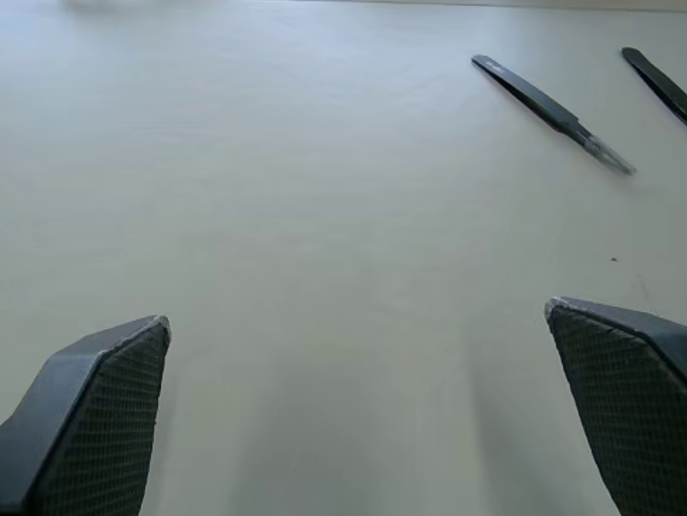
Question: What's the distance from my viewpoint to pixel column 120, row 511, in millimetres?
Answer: Along the camera's viewing axis, pixel column 120, row 511 is 74 millimetres out.

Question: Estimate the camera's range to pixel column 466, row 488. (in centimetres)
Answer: From the lens, pixel column 466, row 488 is about 11.4 centimetres away.

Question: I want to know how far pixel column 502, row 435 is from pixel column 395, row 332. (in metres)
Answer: The 3D distance between pixel column 502, row 435 and pixel column 395, row 332 comes to 0.036 metres.

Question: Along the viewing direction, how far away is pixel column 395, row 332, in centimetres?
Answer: Seen from the camera, pixel column 395, row 332 lies at a depth of 14.4 centimetres.

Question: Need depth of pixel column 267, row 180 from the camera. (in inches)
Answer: The depth of pixel column 267, row 180 is 7.6 inches.

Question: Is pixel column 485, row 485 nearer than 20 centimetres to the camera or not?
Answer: yes

